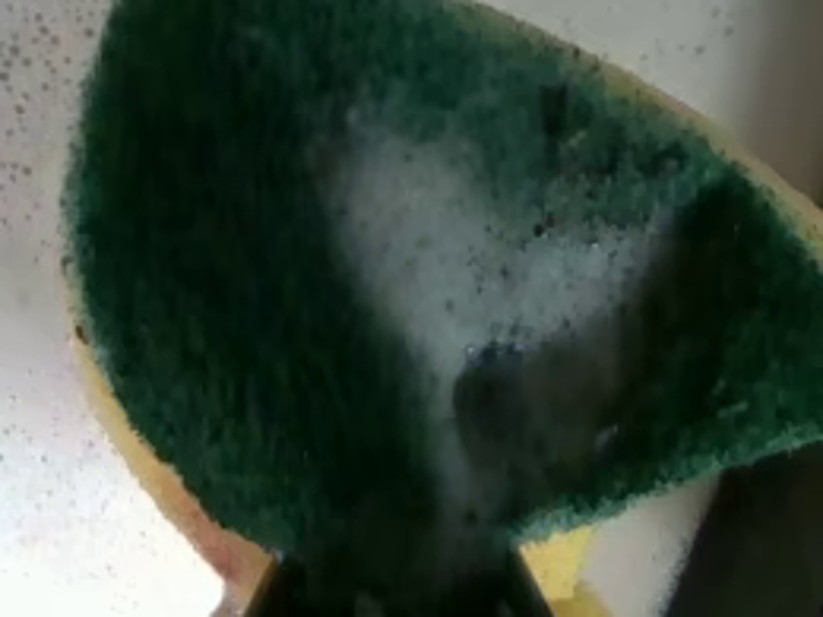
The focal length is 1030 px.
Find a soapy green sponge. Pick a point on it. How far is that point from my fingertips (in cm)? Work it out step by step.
Where the fingertips would meet: pixel (396, 543), depth: about 9.5 cm
Soapy green sponge: pixel (463, 305), depth: about 8.4 cm
Forward = object depth - fingertip depth = 8.4 - 9.5 = -1.1 cm
Right of the fingertips: about 0.6 cm
Down from the fingertips: about -2.4 cm
Straight-line distance = sqrt(forward^2 + right^2 + down^2) = sqrt((-1.1)^2 + 0.6^2 + (-2.4)^2) = 2.7 cm
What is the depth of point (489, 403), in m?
0.083
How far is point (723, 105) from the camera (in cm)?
14.7
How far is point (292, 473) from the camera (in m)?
0.081
